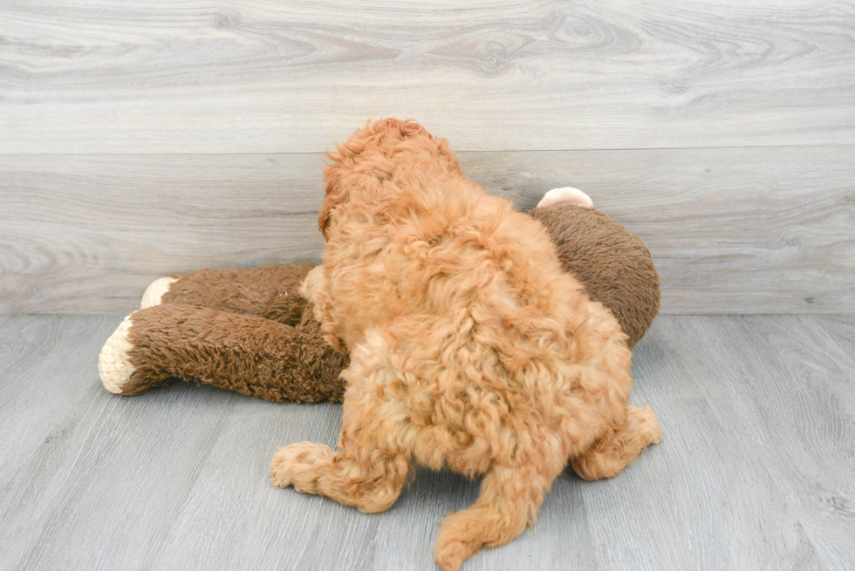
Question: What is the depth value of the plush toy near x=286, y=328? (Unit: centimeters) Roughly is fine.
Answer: I'd say 66 centimeters.

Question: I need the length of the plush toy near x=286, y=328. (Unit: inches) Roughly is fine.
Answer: It comes to about 18 inches.

